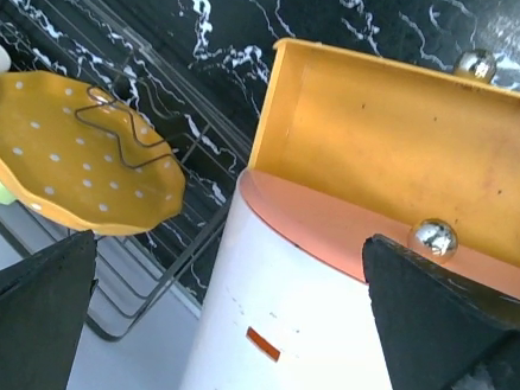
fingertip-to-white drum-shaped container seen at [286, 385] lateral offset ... Right: 1 inch.
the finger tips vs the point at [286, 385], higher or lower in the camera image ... Higher.
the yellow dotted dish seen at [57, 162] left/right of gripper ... Left.
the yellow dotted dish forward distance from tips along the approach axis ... 7 inches.
